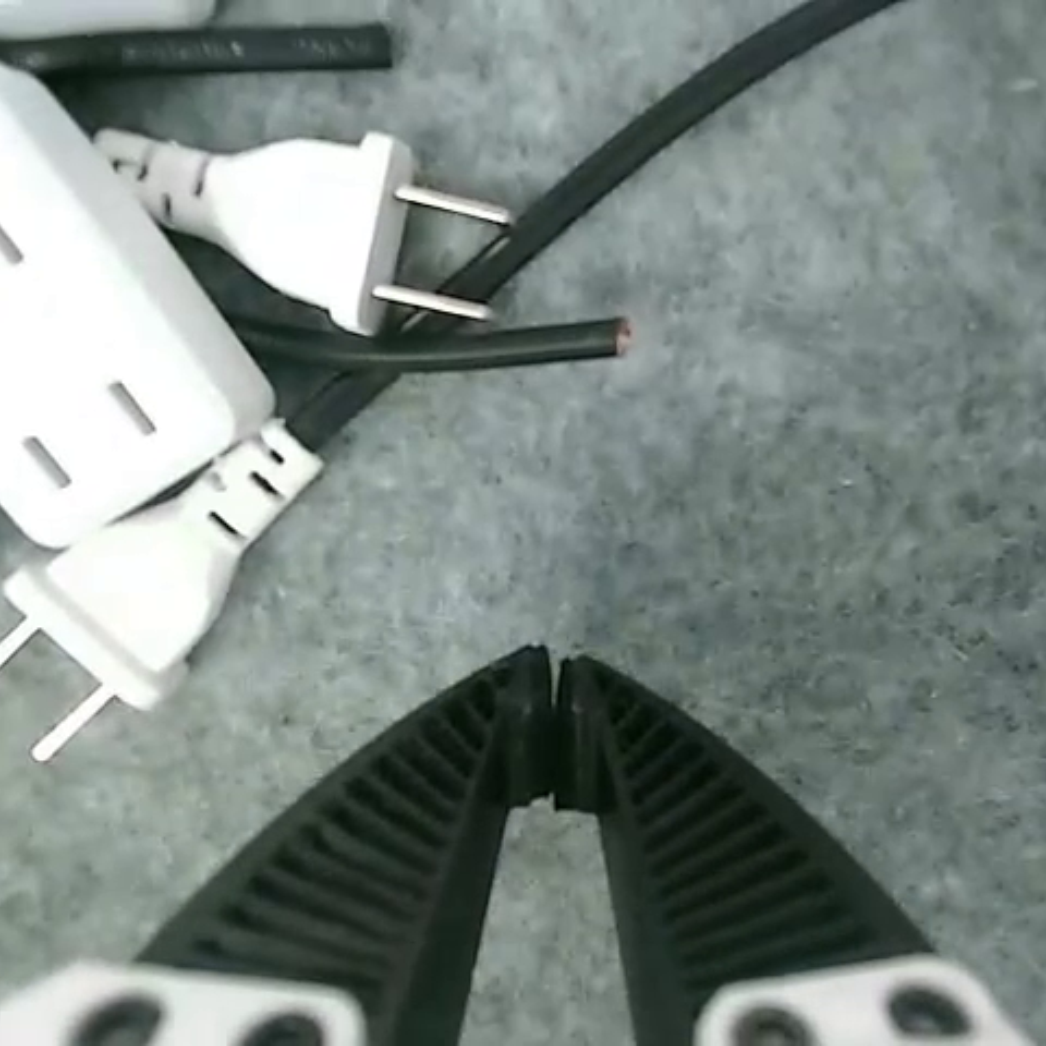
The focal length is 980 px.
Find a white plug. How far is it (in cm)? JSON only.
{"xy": [308, 212], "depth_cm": 12.2}
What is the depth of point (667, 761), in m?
0.108
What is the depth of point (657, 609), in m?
0.140
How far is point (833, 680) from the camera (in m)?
0.142
